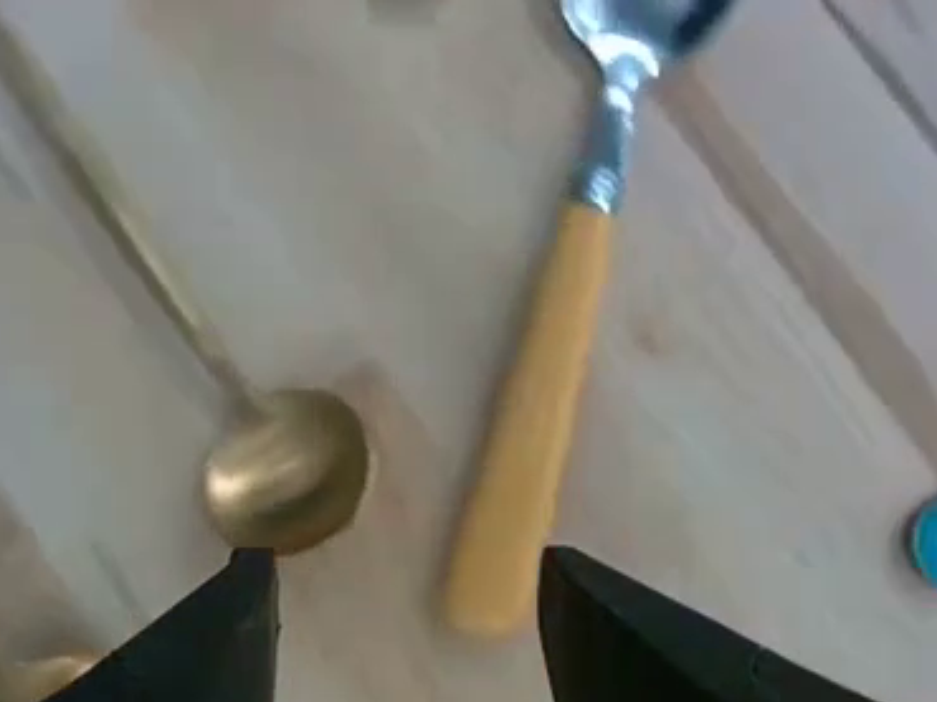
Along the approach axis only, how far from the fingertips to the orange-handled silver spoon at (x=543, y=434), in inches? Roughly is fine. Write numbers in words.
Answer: three inches
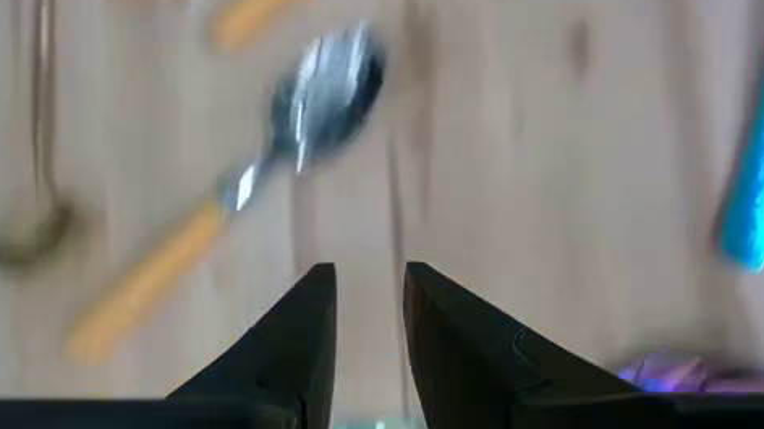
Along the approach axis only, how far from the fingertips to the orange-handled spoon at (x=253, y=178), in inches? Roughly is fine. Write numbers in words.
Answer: five inches
